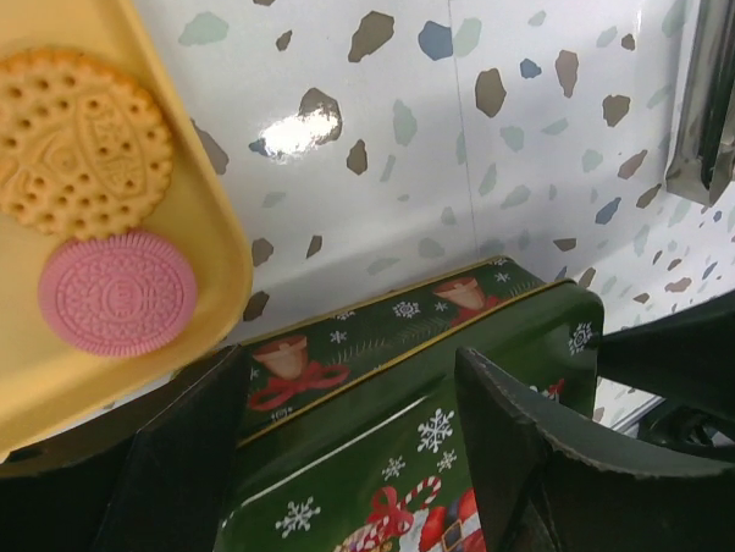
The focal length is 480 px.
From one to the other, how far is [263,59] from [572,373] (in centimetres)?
16.8

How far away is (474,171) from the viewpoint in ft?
0.657

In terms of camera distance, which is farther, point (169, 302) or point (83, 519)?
point (169, 302)

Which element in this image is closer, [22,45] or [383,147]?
[22,45]

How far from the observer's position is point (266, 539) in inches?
5.40

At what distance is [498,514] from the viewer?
0.101 meters

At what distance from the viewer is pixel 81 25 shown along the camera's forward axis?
0.119m

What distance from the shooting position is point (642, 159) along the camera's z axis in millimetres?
247

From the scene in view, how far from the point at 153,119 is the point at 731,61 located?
0.240 meters

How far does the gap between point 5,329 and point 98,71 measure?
84 mm

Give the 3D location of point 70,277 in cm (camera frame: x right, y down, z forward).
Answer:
(-8.7, 0.1, 14.0)

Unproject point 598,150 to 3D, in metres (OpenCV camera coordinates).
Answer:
(0.113, -0.061, 0.229)

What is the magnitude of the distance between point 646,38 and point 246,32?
0.586 feet

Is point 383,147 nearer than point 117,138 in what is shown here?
No

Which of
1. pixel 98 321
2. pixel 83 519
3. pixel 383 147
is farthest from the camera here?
pixel 383 147

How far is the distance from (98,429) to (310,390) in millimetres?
80

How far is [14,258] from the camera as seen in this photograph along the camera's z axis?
136mm

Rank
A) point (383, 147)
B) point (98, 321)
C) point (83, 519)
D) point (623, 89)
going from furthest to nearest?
point (623, 89) → point (383, 147) → point (98, 321) → point (83, 519)

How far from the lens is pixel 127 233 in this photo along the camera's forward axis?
5.56 inches

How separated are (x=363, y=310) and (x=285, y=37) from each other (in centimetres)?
10.5

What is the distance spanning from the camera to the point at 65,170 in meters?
0.122

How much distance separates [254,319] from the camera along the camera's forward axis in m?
0.186

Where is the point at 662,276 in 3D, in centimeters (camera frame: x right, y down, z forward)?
(19.8, 0.0, 31.3)
